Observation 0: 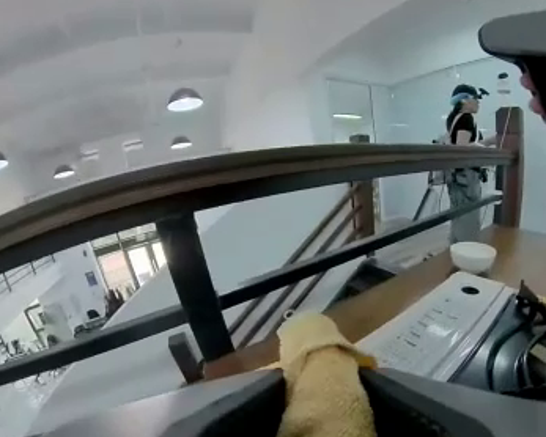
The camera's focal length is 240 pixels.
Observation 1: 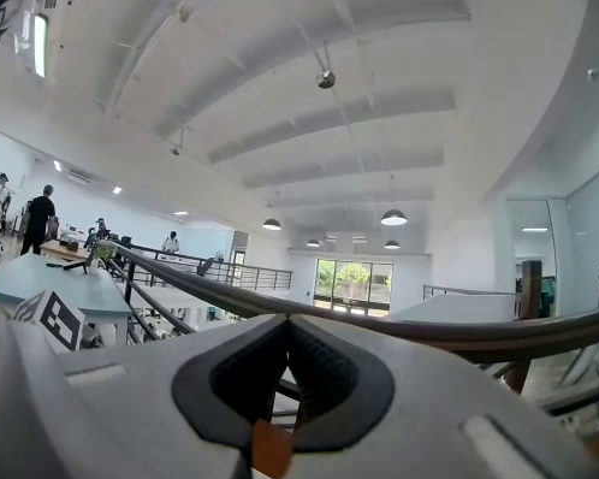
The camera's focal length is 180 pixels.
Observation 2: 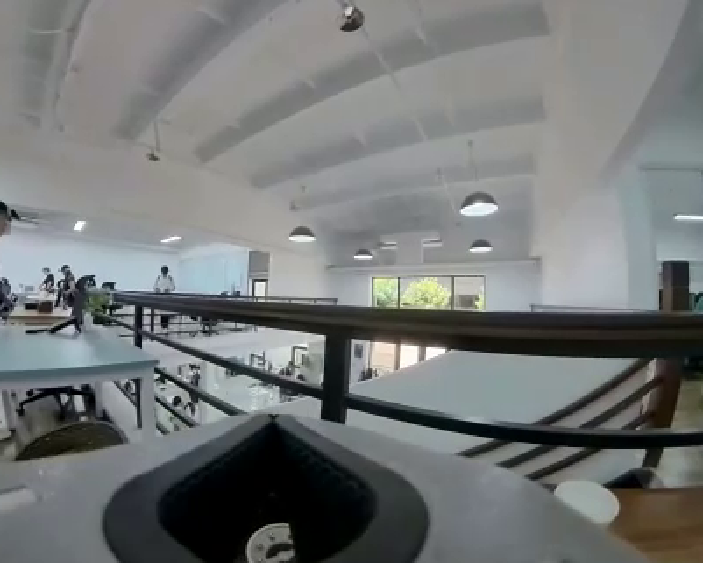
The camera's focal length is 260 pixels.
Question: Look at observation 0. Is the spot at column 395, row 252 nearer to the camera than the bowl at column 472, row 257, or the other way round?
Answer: The bowl at column 472, row 257, it seems.

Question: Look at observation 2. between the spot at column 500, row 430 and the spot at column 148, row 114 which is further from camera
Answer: The spot at column 148, row 114 is more distant.

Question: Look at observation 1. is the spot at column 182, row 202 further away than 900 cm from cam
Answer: No.

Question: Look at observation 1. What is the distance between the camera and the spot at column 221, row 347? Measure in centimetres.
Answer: The spot at column 221, row 347 sits about 6.5 cm away.

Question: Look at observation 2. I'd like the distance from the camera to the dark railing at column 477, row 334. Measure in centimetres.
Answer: Approximately 51.3 cm.

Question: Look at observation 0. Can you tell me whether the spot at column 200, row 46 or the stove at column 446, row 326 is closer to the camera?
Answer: The nearer one is the stove at column 446, row 326.

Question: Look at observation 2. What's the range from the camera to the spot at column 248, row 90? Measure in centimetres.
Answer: That's 282.8 cm.

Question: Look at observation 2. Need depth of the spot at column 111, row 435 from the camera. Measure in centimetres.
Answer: Maybe 44.2 cm.

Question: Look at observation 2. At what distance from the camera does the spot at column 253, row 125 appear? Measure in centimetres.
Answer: About 342.1 cm from the camera.

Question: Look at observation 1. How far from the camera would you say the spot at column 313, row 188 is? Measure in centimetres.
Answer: Its depth is about 483.3 cm.

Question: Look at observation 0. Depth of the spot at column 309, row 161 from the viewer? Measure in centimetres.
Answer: I'd say 42.4 cm.

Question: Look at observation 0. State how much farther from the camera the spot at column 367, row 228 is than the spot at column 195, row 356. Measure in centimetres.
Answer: The gap is 55.2 cm.

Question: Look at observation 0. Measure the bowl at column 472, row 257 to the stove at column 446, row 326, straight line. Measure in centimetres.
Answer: Close to 31.2 cm.

